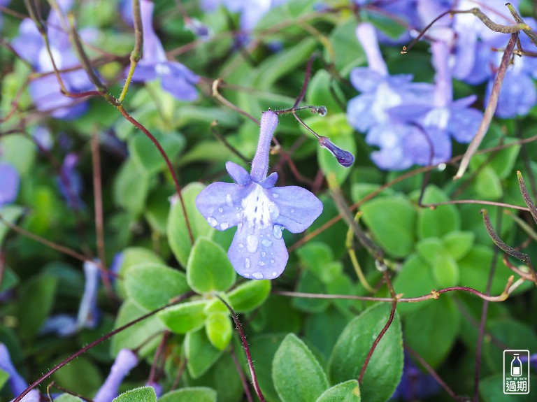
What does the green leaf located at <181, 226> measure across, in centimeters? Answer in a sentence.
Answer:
The real-world width of the green leaf located at <181, 226> is close to 1.3 cm.
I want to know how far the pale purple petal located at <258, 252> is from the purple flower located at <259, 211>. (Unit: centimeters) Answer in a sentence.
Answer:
In the real scene, the pale purple petal located at <258, 252> and the purple flower located at <259, 211> are separated by 1.1 cm, point to point.
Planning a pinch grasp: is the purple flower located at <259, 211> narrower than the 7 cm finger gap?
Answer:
Yes
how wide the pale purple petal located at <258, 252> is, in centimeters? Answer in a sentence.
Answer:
Measured across, the pale purple petal located at <258, 252> comes to 1.3 cm.
